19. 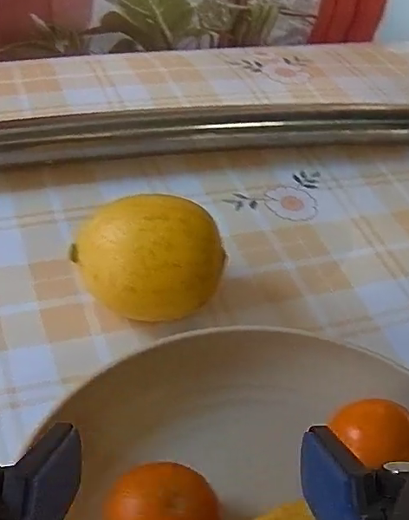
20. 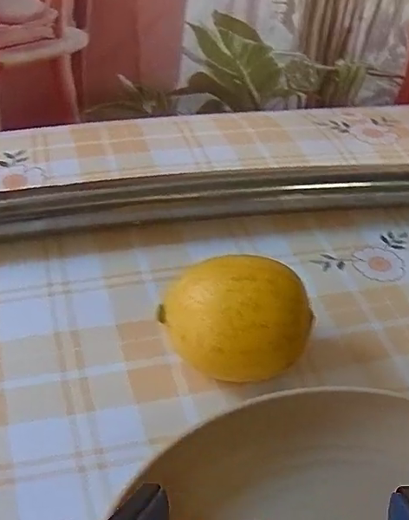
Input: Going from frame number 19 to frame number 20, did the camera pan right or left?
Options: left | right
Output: left
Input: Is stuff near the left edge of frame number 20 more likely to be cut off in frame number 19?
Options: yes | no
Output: yes
